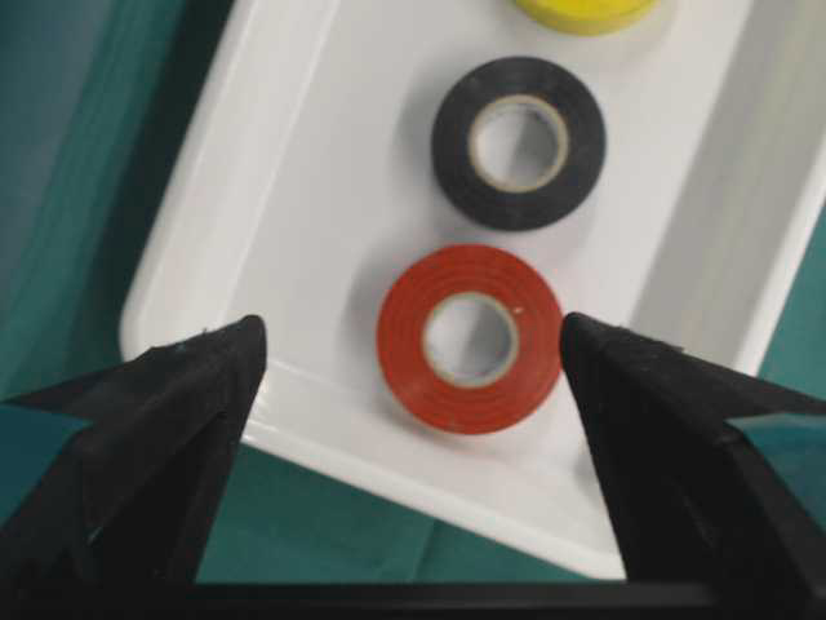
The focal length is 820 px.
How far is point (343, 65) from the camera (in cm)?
33.6
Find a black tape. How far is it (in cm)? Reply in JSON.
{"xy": [497, 207], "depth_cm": 31.3}
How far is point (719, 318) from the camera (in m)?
0.308
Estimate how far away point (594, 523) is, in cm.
30.7
